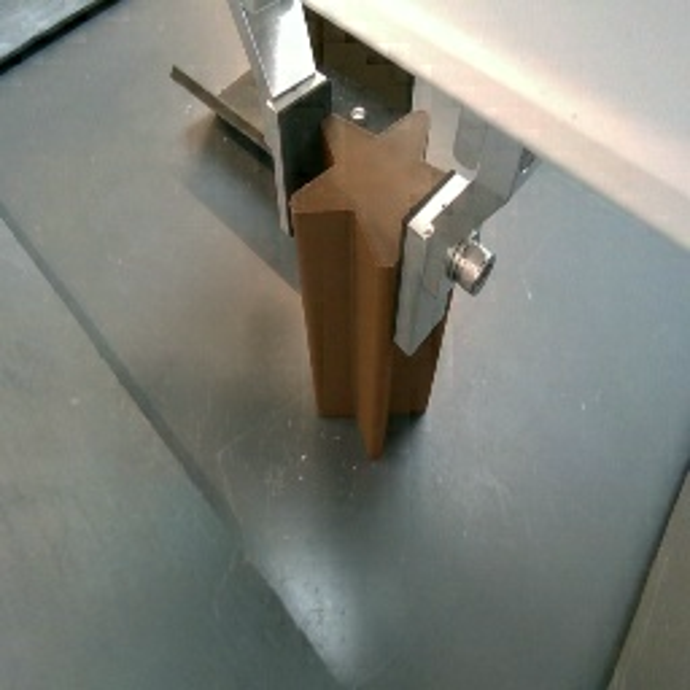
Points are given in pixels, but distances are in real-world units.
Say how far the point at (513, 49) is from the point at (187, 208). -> 9.4 inches
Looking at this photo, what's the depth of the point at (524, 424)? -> 7.9 inches
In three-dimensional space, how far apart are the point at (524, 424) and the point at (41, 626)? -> 7.7 inches
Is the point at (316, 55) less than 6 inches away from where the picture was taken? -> no
